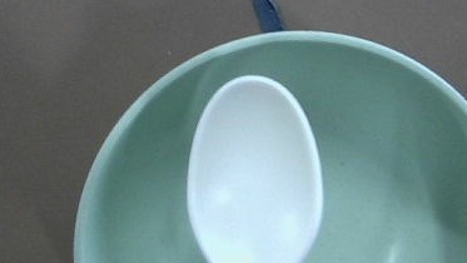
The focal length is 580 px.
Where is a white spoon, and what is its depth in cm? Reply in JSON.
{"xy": [256, 188], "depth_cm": 16.0}
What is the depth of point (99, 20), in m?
0.23
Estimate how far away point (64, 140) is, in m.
0.23
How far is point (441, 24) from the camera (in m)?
0.23
